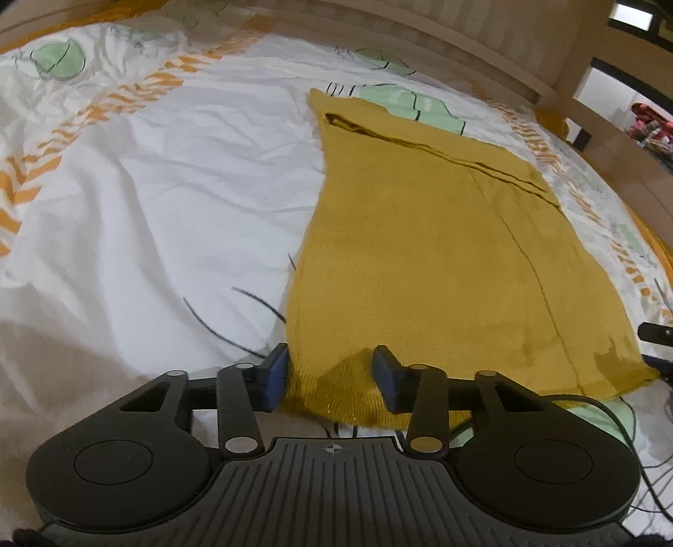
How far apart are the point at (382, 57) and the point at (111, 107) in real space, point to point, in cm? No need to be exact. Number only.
91
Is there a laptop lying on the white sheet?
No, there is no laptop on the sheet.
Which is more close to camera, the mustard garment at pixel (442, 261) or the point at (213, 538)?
point at (213, 538)
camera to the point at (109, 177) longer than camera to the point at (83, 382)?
yes
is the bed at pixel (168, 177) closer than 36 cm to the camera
yes
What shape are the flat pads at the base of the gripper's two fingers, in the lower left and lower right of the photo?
They are round.
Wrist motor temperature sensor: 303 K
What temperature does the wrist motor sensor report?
The wrist motor sensor reports 303 K.
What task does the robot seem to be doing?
Folding or spreading a piece of clothing
